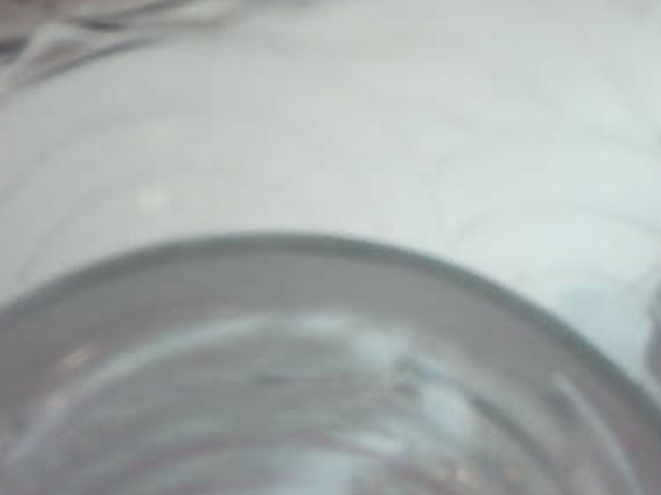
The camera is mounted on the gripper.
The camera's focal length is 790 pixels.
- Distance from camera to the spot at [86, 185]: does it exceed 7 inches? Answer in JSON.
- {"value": true}
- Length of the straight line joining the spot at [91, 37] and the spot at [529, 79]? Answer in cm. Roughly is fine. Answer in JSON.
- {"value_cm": 20}
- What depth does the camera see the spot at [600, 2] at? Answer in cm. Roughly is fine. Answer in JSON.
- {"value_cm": 45}
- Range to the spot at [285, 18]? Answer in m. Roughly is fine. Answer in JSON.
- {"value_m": 0.40}
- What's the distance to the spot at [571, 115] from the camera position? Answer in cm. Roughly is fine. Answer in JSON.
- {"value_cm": 35}
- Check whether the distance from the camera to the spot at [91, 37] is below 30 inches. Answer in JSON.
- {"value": true}
